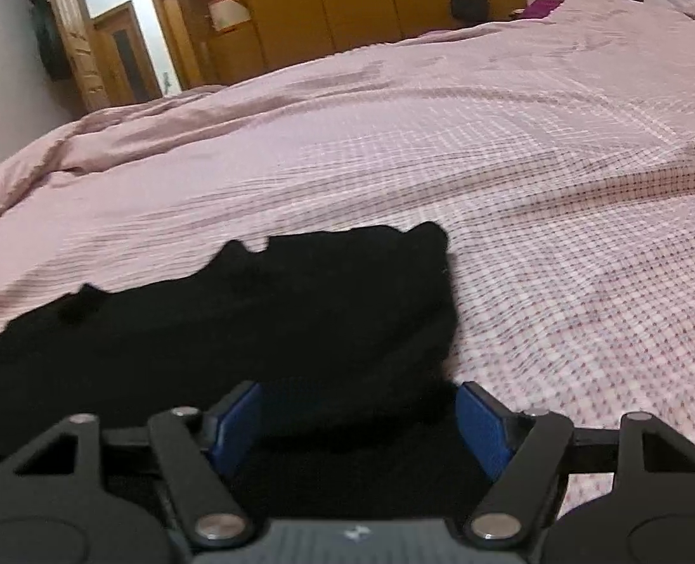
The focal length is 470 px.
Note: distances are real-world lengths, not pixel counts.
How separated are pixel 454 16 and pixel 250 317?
2704 mm

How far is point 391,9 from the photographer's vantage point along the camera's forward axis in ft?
7.841

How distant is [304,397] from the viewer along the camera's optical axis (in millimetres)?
224

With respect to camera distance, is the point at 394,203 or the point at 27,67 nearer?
the point at 394,203

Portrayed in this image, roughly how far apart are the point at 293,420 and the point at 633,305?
0.193 metres

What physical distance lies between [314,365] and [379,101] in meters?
0.559

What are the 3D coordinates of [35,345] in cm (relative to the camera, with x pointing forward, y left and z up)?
(32.8, 25.8, -5.2)

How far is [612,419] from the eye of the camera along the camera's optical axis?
17.7cm

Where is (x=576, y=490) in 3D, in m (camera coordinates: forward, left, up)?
(0.147, -0.084, -0.077)

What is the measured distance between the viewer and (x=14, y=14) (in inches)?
82.39

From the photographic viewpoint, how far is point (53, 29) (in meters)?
2.215

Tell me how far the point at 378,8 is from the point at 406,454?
2740mm

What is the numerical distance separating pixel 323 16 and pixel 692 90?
237.6cm

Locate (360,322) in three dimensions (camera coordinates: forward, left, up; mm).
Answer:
(260, -7, -22)

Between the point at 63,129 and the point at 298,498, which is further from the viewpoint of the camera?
the point at 63,129

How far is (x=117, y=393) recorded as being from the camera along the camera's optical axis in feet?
0.828

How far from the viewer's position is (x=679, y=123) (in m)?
0.388

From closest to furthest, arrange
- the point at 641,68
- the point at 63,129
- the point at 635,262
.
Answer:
the point at 635,262, the point at 641,68, the point at 63,129

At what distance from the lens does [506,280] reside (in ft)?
0.902

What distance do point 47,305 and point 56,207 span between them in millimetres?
457

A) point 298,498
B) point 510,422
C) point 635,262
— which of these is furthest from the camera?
point 635,262

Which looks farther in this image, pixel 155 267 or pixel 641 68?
pixel 641 68

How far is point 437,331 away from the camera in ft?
0.817
